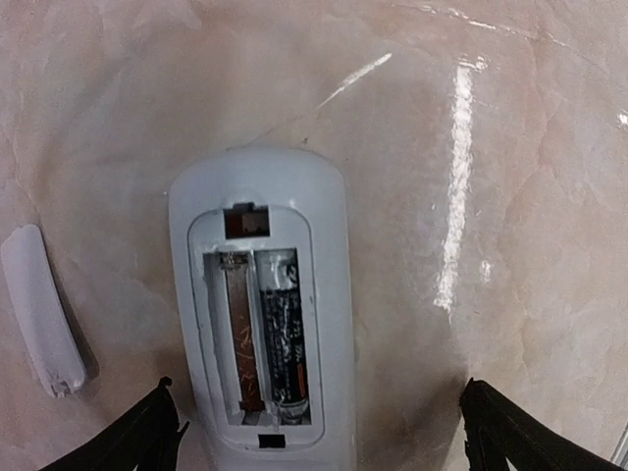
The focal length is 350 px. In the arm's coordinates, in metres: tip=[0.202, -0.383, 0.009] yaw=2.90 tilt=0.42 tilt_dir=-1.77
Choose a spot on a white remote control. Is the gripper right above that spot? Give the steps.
White remote control: at (329, 324)
Spot straight below the gripper: (319, 407)
Error right in the image ≈ 0.003 m
Error up in the image ≈ 0.031 m
Image right, in the arm's axes = (cos(yaw), sin(yaw)) = (cos(2.90), sin(2.90)) = (-0.971, 0.239)
Image up, in the arm's axes = (-sin(yaw), cos(yaw)) = (-0.239, -0.971)
Move = error right · image right + error up · image up = 0.003 · (-0.971, 0.239) + 0.031 · (-0.239, -0.971) = (-0.010, -0.029) m
Goal = tip + move = (0.202, -0.383) + (-0.010, -0.029) = (0.192, -0.412) m
Length of the move = √((-0.010)² + (-0.029)²) = 0.031 m
Lined up (within 0.02 m)? 0.031 ≥ 0.02, so no
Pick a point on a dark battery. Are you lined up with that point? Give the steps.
Dark battery: at (283, 339)
Spot straight below the gripper: (319, 407)
Error right in the image ≈ -0.008 m
Error up in the image ≈ 0.028 m
Image right, in the arm's axes = (cos(yaw), sin(yaw)) = (cos(2.90), sin(2.90)) = (-0.971, 0.239)
Image up, in the arm's axes = (-sin(yaw), cos(yaw)) = (-0.239, -0.971)
Move = error right · image right + error up · image up = -0.008 · (-0.971, 0.239) + 0.028 · (-0.239, -0.971) = (0.001, -0.029) m
Goal = tip + move = (0.202, -0.383) + (0.001, -0.029) = (0.203, -0.412) m
Length of the move = √(0.001² + (-0.029)²) = 0.029 m
Lined up (within 0.02 m)? 0.029 ≥ 0.02, so no
